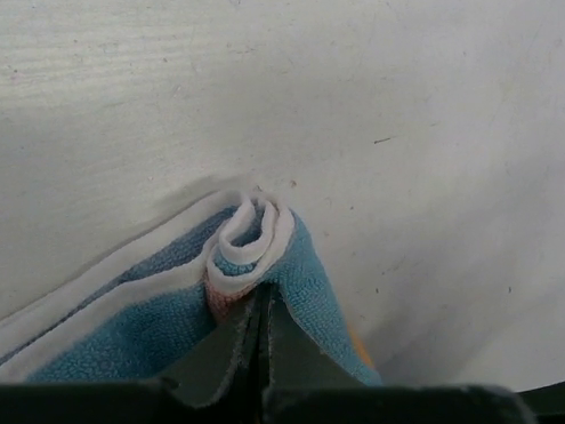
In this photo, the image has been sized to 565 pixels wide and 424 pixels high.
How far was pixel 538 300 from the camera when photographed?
28.3 cm

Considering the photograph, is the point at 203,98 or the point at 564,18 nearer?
the point at 203,98

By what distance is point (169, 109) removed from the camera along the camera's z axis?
0.452 ft

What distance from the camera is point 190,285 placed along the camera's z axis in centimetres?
13.9

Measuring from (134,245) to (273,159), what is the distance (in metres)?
0.057

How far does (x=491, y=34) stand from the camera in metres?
0.218

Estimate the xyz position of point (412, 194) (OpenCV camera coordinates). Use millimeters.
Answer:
(60, -8, 203)

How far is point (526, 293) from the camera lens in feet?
0.896

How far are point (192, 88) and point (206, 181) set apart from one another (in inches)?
1.17

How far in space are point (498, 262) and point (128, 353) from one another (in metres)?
0.206

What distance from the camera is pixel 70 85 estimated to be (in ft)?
0.401

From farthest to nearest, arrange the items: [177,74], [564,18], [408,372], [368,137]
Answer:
[564,18] → [408,372] → [368,137] → [177,74]

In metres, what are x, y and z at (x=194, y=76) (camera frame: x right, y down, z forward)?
(-0.028, -0.043, 0.141)

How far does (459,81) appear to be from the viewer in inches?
8.28

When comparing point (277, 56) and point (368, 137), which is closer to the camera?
point (277, 56)

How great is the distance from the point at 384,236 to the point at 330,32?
88mm

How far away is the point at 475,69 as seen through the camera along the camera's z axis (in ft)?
0.707

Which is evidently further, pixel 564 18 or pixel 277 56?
pixel 564 18

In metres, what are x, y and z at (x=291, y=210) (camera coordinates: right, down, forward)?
(0.003, 0.000, 0.159)

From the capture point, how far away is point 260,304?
122 millimetres

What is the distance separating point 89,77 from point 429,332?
7.52 inches

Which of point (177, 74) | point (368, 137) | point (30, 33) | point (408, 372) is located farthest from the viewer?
point (408, 372)

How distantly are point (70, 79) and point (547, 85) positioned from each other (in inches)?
9.87
